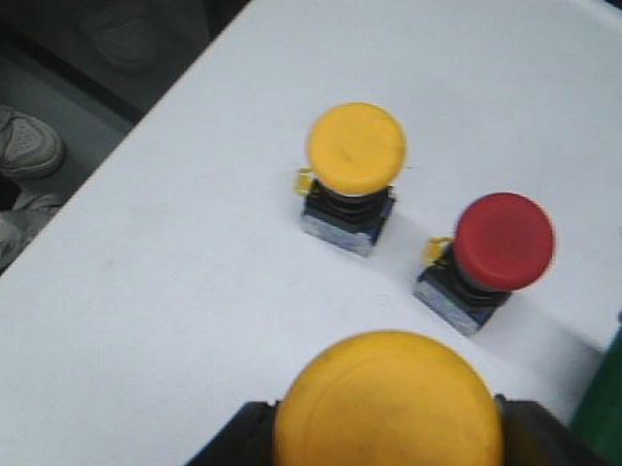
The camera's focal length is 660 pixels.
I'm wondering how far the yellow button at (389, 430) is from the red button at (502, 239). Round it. 6 in
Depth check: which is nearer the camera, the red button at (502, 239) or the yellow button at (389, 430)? the yellow button
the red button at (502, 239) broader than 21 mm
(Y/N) Y
